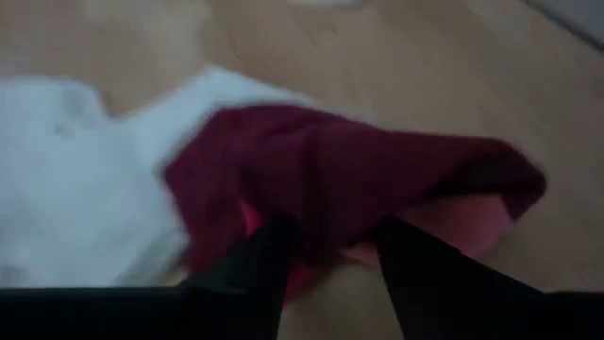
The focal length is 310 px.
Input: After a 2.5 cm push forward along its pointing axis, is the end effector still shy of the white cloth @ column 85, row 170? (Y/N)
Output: Y.
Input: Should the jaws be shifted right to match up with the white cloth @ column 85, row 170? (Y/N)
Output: N.
